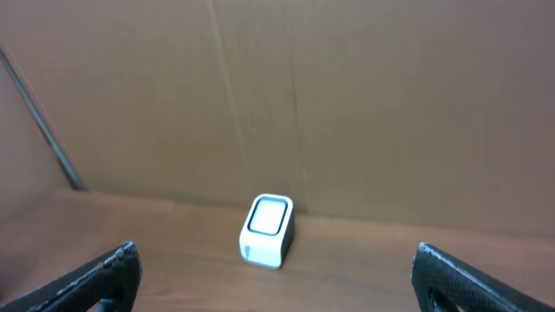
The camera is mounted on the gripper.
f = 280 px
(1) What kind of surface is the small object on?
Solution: A flat brown surface
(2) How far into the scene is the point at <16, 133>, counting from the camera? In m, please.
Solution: about 0.878 meters
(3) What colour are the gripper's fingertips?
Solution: Black
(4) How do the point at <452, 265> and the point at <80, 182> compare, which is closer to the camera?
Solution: the point at <452, 265>
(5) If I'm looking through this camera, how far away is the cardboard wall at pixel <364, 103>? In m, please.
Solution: about 0.513 meters
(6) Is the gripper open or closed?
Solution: Open
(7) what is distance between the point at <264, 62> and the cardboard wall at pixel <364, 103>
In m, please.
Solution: about 0.202 meters
